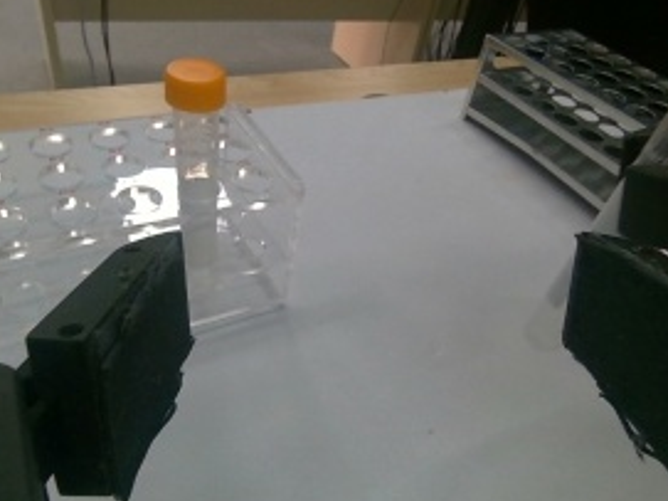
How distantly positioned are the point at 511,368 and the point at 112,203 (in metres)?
0.200

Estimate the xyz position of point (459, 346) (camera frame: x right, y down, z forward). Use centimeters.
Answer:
(6.4, 4.9, 27.3)

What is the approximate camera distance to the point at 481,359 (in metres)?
0.269

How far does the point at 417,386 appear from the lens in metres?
0.250

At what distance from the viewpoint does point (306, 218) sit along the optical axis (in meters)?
0.330

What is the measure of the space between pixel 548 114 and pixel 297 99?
0.705 feet

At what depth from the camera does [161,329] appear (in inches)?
3.22

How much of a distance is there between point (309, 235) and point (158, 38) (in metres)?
2.146

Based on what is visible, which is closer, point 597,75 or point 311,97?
point 597,75

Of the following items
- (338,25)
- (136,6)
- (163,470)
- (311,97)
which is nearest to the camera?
(163,470)

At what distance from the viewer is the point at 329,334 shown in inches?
10.38

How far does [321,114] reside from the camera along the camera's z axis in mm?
433

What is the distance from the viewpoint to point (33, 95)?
422 mm

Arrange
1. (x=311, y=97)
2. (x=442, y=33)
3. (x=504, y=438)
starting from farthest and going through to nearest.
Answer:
(x=442, y=33) → (x=311, y=97) → (x=504, y=438)

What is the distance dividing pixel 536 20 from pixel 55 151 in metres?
1.445

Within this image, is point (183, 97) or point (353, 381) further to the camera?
point (353, 381)

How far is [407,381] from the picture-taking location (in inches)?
9.86

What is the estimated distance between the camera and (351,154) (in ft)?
1.297

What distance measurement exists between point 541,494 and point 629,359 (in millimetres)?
163

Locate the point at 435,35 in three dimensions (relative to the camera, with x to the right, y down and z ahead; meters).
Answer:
(0.344, -0.732, 1.840)

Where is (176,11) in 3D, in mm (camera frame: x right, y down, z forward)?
(-421, -637, 1418)

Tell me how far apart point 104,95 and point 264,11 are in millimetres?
1215

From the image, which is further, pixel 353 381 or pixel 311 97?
pixel 311 97
